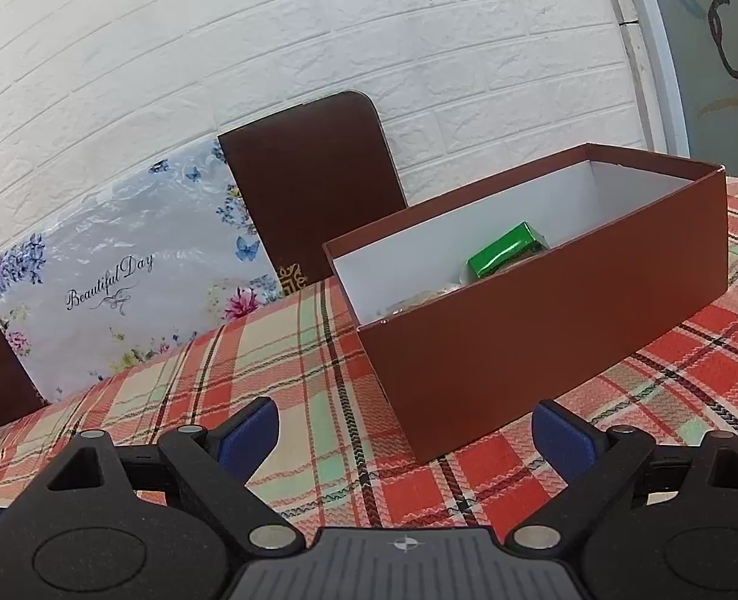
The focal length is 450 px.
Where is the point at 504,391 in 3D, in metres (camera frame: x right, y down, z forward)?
(0.077, 0.053, 0.249)

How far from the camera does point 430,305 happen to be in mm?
217

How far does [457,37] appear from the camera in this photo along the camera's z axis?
55.9cm

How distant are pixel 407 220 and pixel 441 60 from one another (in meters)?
0.33

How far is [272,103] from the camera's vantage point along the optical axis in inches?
21.76

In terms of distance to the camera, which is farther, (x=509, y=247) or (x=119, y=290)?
(x=119, y=290)

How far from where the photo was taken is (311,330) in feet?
1.57

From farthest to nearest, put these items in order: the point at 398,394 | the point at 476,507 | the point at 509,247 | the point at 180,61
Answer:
the point at 180,61
the point at 509,247
the point at 398,394
the point at 476,507

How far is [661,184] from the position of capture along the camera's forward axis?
11.81 inches

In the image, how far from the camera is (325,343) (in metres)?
0.44

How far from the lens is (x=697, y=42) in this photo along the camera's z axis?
58.3 cm

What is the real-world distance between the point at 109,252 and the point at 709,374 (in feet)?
2.19

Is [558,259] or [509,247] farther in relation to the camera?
[509,247]

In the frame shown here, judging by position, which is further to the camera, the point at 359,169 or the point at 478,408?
the point at 359,169

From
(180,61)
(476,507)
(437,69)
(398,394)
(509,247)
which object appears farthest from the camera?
(437,69)

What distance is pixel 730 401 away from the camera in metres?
0.18

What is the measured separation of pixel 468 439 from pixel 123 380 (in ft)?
1.61

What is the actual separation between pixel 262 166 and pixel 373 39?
0.760 ft

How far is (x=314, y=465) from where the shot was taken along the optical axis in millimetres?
285

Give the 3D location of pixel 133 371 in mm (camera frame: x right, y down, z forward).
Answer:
(-325, 98, 556)

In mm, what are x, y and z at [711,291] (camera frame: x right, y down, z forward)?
(251, -6, 263)

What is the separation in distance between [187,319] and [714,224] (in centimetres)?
61.4

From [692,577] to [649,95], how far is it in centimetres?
82.2
